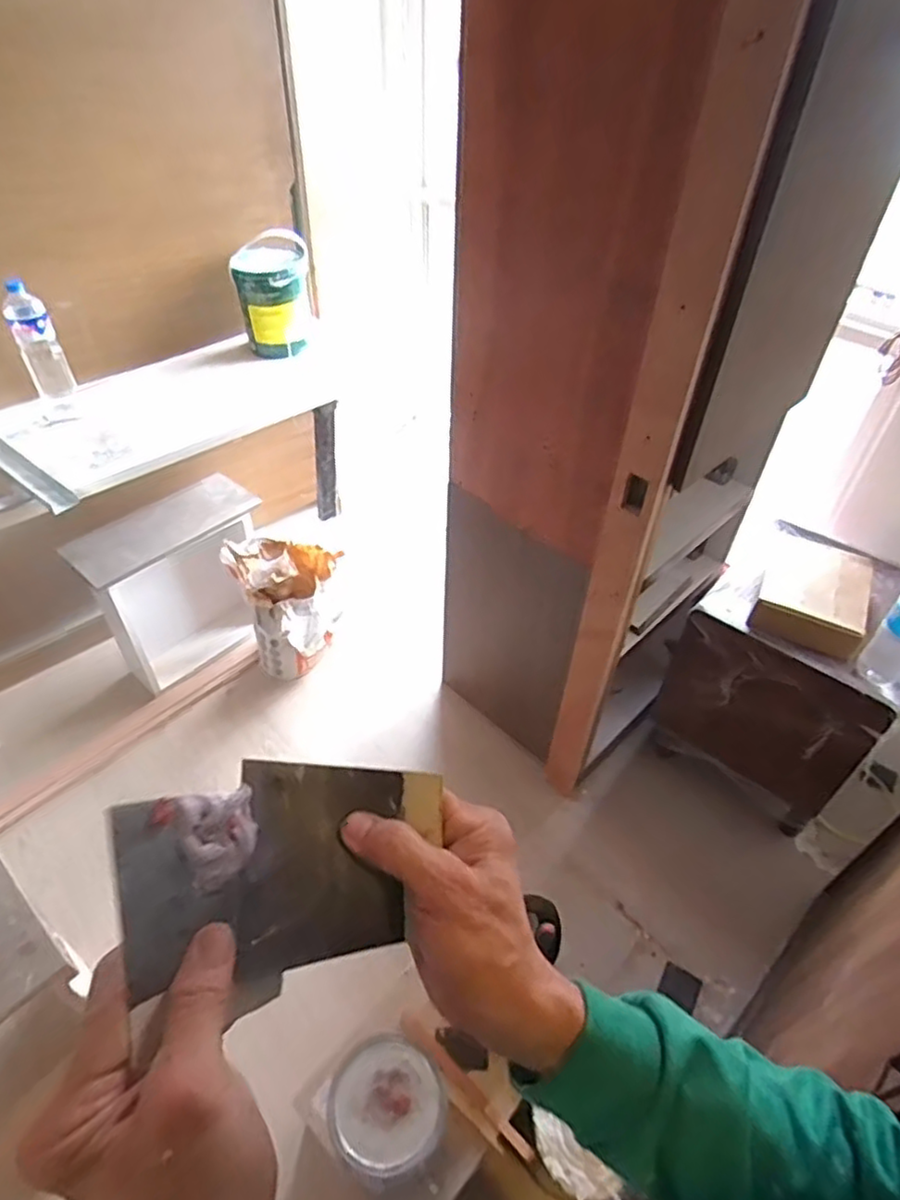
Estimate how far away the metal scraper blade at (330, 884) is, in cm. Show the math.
Edge pixels: (283, 762), (283, 973)
Real size ≈ 10.5 cm
Size in pixels = 973 - 762 = 211 px
Focal length ≈ 660 px
Depth = focal length * real size / size in pixels = 660 * 10.5 / 211 = 32.8 cm
